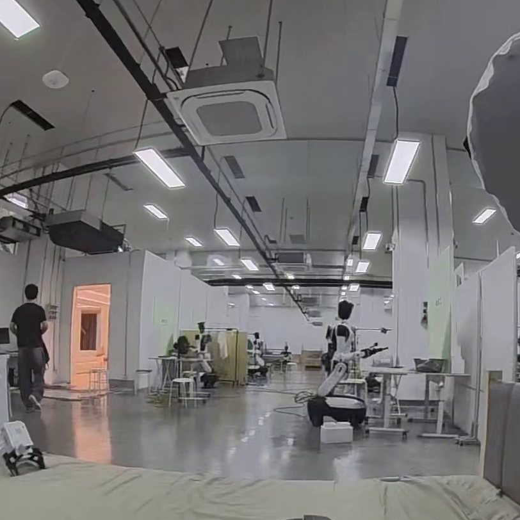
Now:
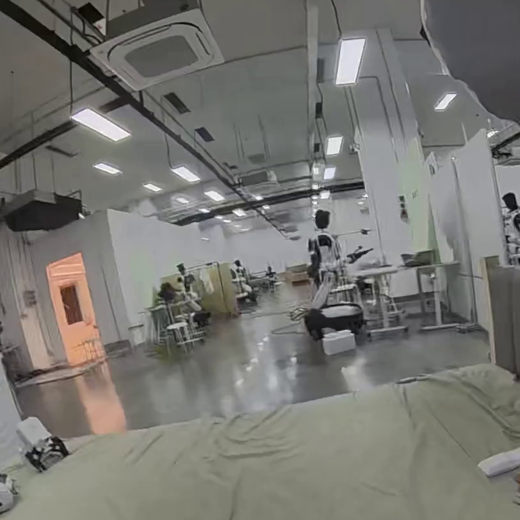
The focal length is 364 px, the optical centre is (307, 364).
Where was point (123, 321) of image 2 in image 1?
[133, 361]
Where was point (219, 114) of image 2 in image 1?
[271, 188]
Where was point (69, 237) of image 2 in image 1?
[103, 267]
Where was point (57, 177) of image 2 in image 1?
[107, 206]
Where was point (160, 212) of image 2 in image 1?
[194, 268]
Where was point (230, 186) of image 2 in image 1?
[266, 259]
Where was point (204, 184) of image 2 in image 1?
[242, 252]
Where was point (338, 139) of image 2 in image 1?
[376, 235]
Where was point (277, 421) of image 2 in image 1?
[254, 491]
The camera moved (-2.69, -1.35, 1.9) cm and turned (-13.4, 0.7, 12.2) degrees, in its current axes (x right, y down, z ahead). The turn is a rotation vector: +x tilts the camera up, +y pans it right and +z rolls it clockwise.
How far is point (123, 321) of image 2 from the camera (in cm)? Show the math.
Same point in image 1: (133, 361)
Lens distortion: too large to triangulate
Estimated depth ≈ 667.8 cm
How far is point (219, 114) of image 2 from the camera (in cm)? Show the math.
Same point in image 1: (271, 188)
Lens distortion: too large to triangulate
Estimated depth ≈ 663.5 cm
